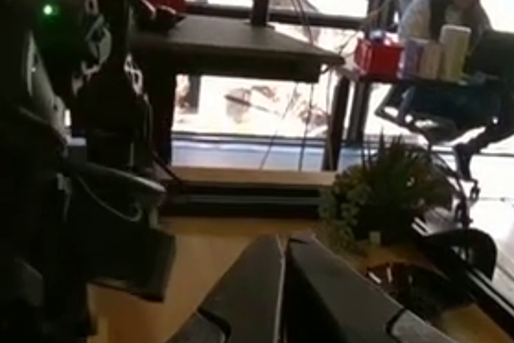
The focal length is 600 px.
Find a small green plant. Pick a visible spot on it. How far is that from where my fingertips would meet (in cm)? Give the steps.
Where the fingertips would meet: at (287, 257), depth ~ 10.9 cm
Small green plant: at (393, 189), depth ~ 68.2 cm
Forward = object depth - fingertip depth = 68.2 - 10.9 = 57.3 cm
Right of the fingertips ~ 17.7 cm
Down from the fingertips ~ 1.9 cm
Distance = sqrt(forward**2 + right**2 + down**2) = sqrt(57.3**2 + 17.7**2 + 1.9**2) = 60.0 cm
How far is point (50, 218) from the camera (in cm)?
30.5
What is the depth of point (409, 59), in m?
2.509
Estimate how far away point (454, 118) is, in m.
3.064
